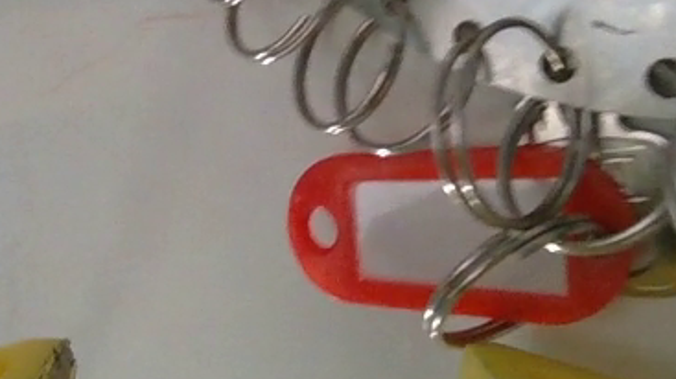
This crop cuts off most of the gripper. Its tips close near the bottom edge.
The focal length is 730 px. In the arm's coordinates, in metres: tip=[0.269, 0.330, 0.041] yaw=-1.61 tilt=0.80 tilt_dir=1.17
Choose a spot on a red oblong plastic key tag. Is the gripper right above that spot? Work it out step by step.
Red oblong plastic key tag: pixel (597, 280)
Going straight down, the gripper lands at: (385, 306)
Error right in the picture ≈ 0.032 m
Error up in the picture ≈ 0.017 m
Picture right, in the arm's axes = (cos(yaw), sin(yaw)) = (cos(-1.61), sin(-1.61)) = (-0.039, -0.999)
Picture up, in the arm's axes = (-sin(yaw), cos(yaw)) = (0.999, -0.039)
Move = error right * picture right + error up * picture up = 0.032 * (-0.039, -0.999) + 0.017 * (0.999, -0.039) = (0.016, -0.033) m
New position = tip + move = (0.269, 0.330) + (0.016, -0.033) = (0.285, 0.297) m
Length of the move = sqrt(0.016^2 + (-0.033)^2) = 0.037 m
Lined up (within 0.02 m)? 0.037 >= 0.02, so no
